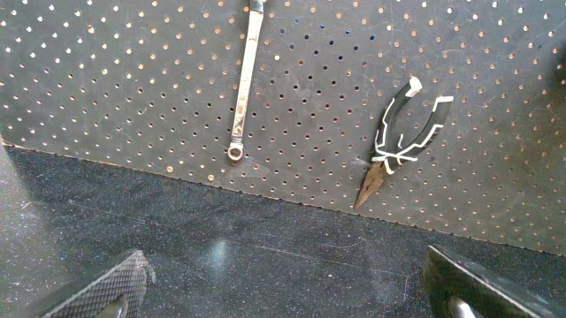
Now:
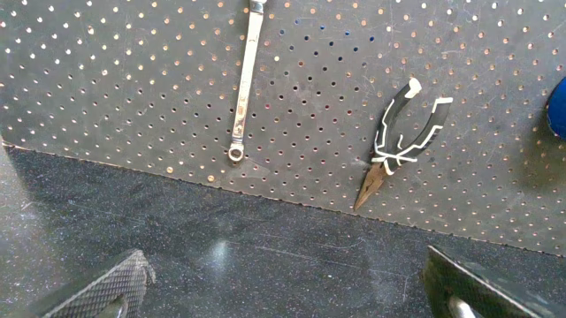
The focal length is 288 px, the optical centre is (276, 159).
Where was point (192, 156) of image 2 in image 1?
[192, 156]
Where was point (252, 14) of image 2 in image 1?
[252, 13]
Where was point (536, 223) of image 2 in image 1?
[537, 223]
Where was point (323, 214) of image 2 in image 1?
[323, 213]
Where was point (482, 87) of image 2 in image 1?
[482, 86]
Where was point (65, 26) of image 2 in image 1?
[66, 25]
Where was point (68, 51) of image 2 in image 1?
[68, 50]
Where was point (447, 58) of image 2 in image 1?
[447, 57]
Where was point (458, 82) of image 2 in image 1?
[458, 81]
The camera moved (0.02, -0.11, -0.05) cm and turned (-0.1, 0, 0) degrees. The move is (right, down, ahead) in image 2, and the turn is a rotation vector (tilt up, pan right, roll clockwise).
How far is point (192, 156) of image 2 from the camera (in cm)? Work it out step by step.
In image 1: (192, 156)
Lens distortion: small
With the camera's turn undone = (192, 156) rotated by (0.1, 0, 0) degrees = (192, 155)
Parallax in y = 155 − 156 = -1 px, too small to triangulate
Depth ≈ 35.5 cm
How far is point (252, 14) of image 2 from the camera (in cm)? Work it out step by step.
In image 1: (252, 13)
Lens distortion: small
With the camera's turn undone = (252, 13) rotated by (0.1, 0, 0) degrees = (252, 12)
Parallax in y = 12 − 14 = -2 px, too small to triangulate
Depth ≈ 27.5 cm
